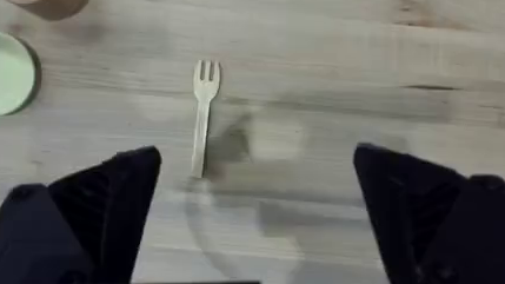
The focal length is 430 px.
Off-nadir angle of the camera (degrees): 2
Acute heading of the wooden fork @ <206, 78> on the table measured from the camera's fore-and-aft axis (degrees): 1
